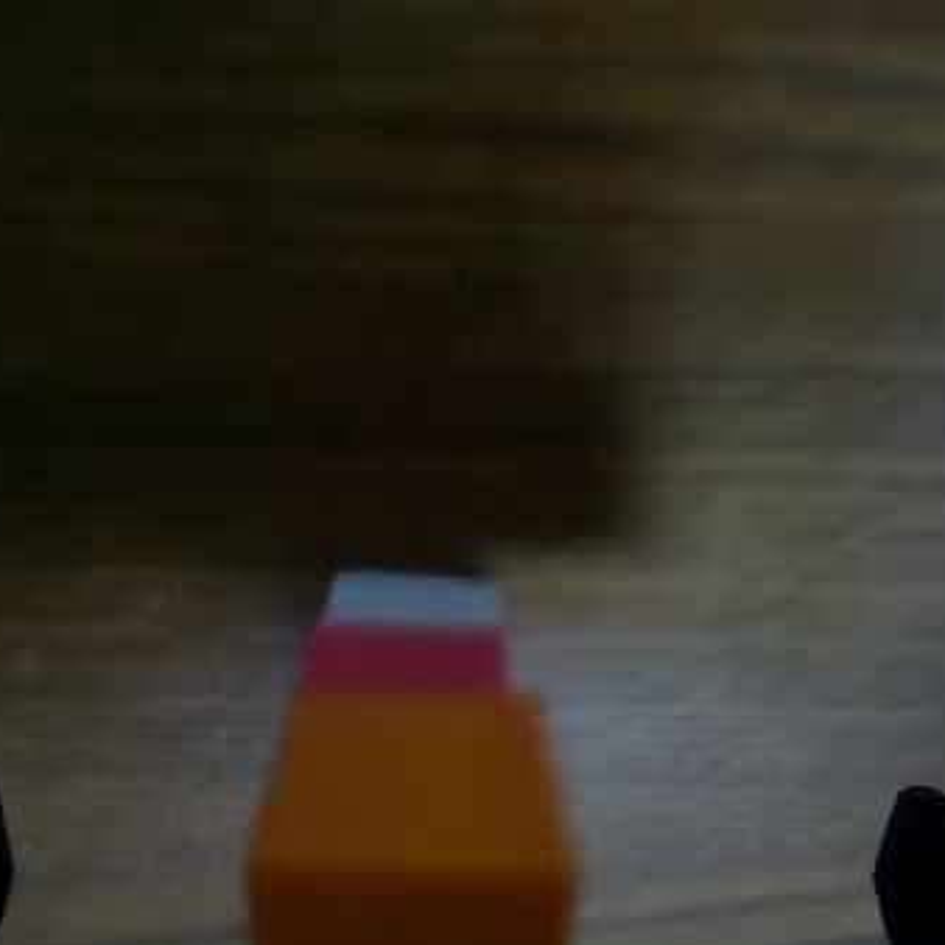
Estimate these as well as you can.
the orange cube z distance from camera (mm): 73
